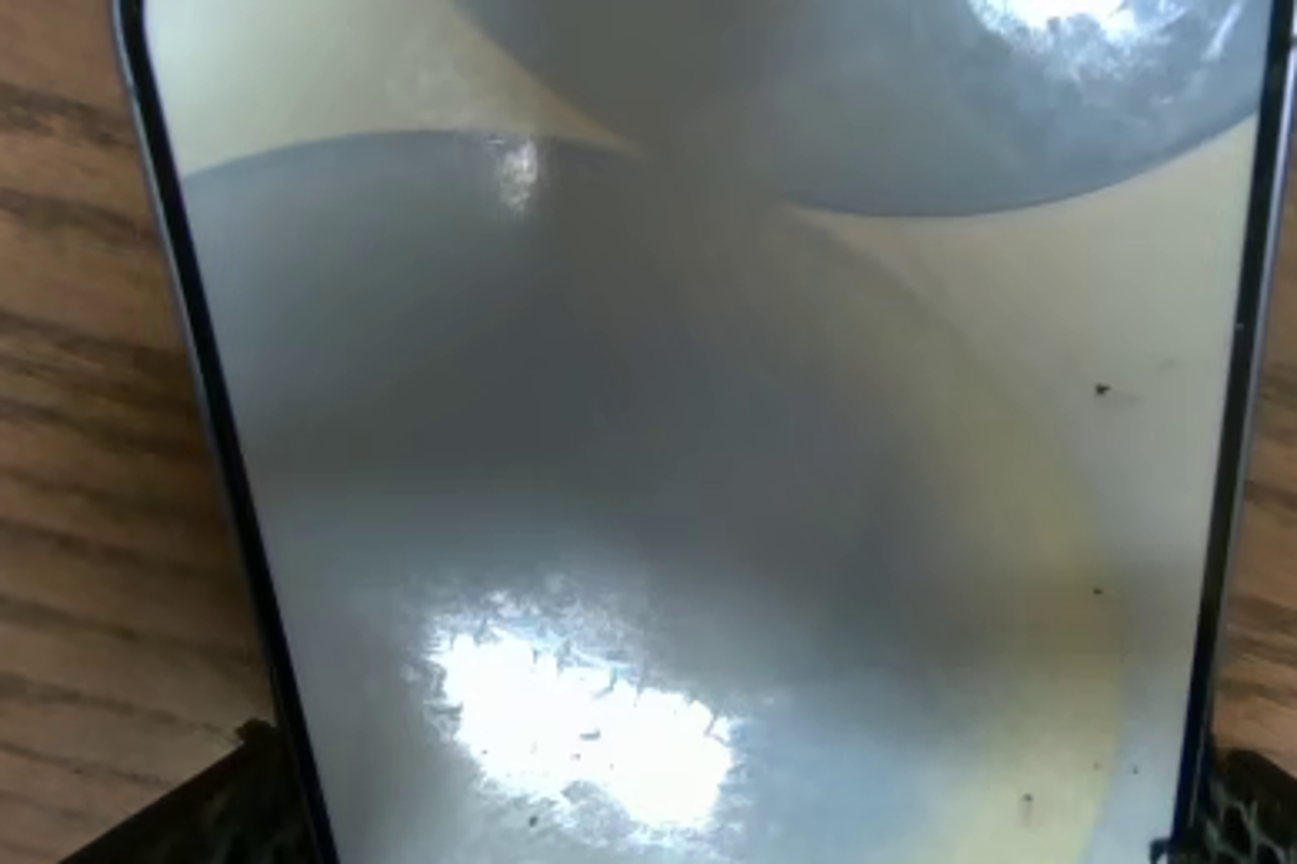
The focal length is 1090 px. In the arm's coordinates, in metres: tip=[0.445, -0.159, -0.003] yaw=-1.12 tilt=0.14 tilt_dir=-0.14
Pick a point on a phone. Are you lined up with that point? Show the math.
Phone: at (718, 175)
Where the gripper would land: (765, 799)
Offset right in the picture ≈ -0.004 m
Offset up in the picture ≈ 0.055 m
Picture right, in the arm's axes = (cos(yaw), sin(yaw)) = (cos(-1.12), sin(-1.12)) = (0.436, -0.900)
Picture up, in the arm's axes = (-sin(yaw), cos(yaw)) = (0.900, 0.436)
Move = offset right × picture right + offset up × picture up = -0.004 × (0.436, -0.900) + 0.055 × (0.900, 0.436) = (0.048, 0.028) m
Target = tip + move = (0.445, -0.159) + (0.048, 0.028) = (0.493, -0.131) m
Distance to move = √(0.048² + 0.028²) = 0.056 m
Lined up (within 0.02 m)? 0.056 ≥ 0.02, so no
